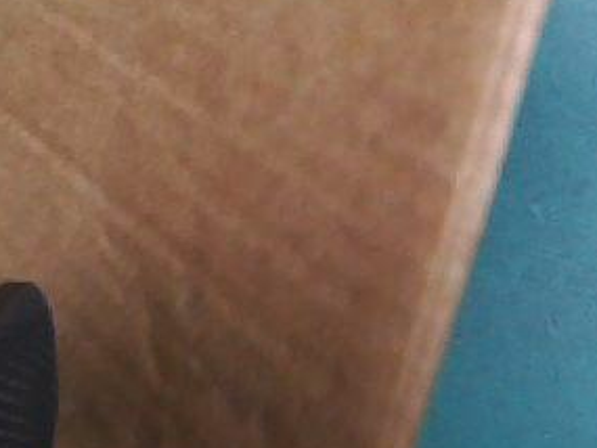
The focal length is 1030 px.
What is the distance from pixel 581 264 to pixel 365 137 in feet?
0.385

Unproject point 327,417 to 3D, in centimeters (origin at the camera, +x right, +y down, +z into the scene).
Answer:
(0.3, 1.8, 10.2)

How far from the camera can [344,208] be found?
0.331 feet

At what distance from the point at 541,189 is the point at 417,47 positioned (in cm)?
11.4

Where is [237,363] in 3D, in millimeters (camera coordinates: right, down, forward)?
(-6, 15, 114)

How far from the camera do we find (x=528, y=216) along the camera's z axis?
20.3 cm

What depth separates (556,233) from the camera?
203 millimetres

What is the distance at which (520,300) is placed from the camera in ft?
0.683

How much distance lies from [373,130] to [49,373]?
0.050m

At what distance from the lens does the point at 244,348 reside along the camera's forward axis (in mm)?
113

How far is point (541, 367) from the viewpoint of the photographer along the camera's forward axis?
21.1 centimetres

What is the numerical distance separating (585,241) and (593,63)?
0.035m

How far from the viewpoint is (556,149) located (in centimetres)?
19.9

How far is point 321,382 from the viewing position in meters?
0.103

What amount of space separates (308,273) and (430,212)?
0.058 feet

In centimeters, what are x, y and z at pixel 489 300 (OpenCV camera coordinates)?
(3.8, 1.5, 20.9)

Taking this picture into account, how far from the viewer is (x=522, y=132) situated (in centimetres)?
19.9
